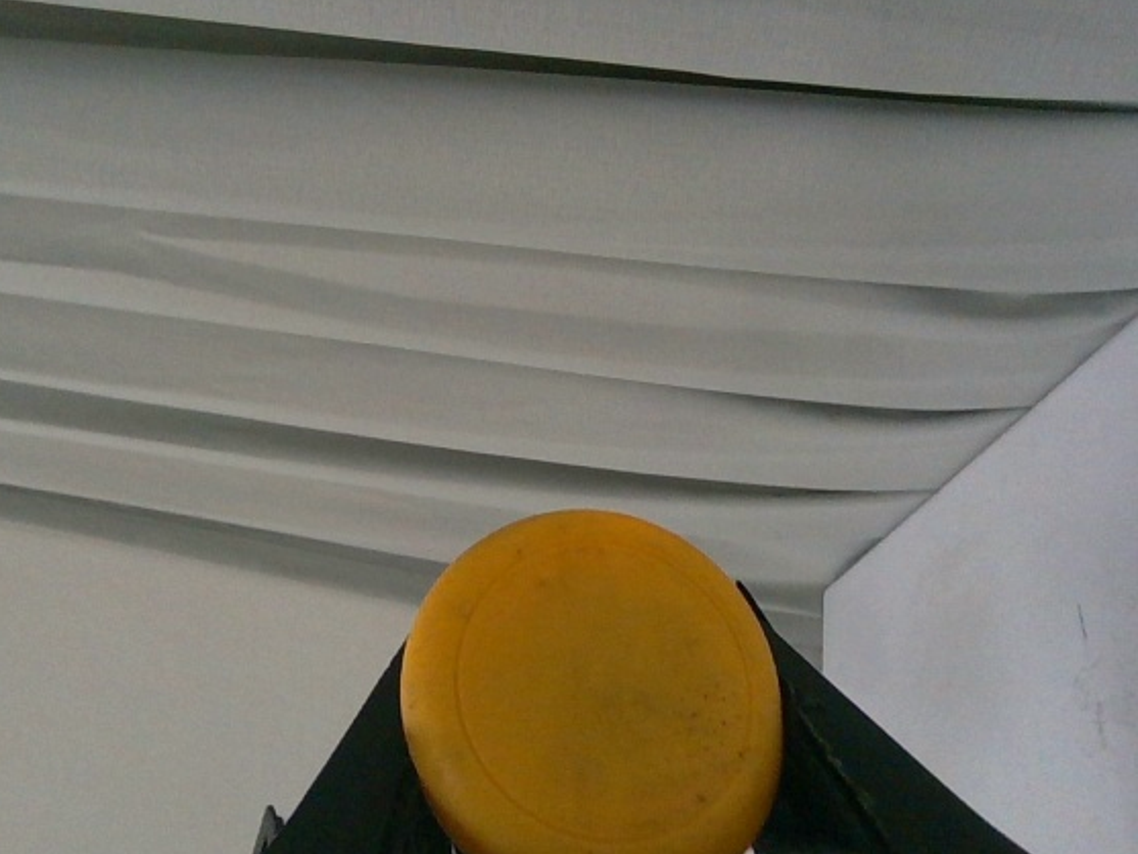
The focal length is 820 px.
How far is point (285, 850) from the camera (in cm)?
6.3
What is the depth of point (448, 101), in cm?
32.2
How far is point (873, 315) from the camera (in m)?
0.413
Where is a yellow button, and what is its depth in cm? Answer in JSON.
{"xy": [591, 687], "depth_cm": 7.3}
